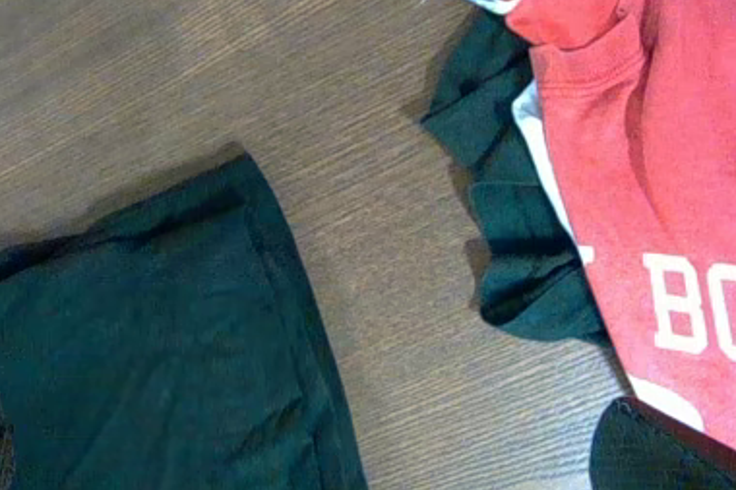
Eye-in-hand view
### Is the T-shirt at 721,12 leftward or rightward of the gripper?
Right

### To get my fingers lined up with the dark garment at 535,299, which way and how far do I move sideways?
Right by 107 millimetres

### Robot self-check: advance 500 millimetres in gripper direction; still short of the T-shirt at 721,12? Reply YES or NO.
NO

### Measure how far the T-shirt at 721,12 sits above or below the gripper's centerline in the wrist view.
Up by 32 millimetres

